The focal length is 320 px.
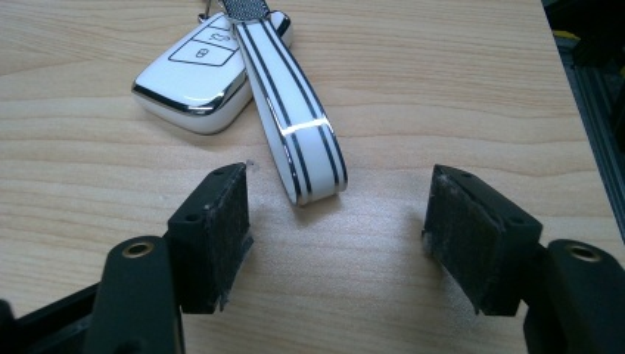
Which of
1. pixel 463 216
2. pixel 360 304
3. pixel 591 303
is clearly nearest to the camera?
pixel 591 303

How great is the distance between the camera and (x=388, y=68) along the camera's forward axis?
14.6cm

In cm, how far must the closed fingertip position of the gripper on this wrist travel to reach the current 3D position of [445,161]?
4.5

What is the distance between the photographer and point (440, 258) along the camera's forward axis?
0.097 metres

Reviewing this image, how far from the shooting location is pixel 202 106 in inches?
4.54

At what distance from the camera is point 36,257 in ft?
0.338

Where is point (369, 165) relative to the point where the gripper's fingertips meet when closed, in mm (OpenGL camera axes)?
(13, 11, -8)

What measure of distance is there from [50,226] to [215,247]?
3.11 inches

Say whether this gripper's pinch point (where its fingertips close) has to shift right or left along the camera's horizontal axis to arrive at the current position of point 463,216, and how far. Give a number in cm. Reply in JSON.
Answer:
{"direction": "right", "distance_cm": 2.7}

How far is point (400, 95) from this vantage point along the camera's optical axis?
0.138m

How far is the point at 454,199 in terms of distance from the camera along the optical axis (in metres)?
0.079

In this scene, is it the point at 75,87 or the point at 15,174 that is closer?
the point at 15,174

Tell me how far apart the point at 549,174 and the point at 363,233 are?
75 mm

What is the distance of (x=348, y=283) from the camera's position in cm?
10.0

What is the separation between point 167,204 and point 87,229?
27 millimetres

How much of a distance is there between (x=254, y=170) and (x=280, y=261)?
3.6 cm

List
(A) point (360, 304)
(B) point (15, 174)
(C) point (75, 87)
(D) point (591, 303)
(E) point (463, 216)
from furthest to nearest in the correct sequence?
(C) point (75, 87) → (B) point (15, 174) → (A) point (360, 304) → (E) point (463, 216) → (D) point (591, 303)

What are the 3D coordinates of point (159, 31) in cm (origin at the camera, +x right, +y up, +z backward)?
(-7.5, 7.2, -15.7)

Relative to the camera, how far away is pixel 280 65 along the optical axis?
0.366ft

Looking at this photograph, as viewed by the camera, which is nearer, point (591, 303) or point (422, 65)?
point (591, 303)

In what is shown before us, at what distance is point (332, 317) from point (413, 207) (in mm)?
46

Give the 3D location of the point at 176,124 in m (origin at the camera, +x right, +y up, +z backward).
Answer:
(-0.053, 0.020, -0.125)

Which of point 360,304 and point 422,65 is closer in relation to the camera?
point 360,304

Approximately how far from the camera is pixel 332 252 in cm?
10.5

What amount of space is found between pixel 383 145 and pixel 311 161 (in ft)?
0.130

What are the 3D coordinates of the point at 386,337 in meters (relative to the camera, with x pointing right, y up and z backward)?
(0.022, -0.047, -0.093)

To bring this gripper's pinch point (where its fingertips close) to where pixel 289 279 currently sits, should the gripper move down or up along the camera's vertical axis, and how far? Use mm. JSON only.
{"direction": "down", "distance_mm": 26}
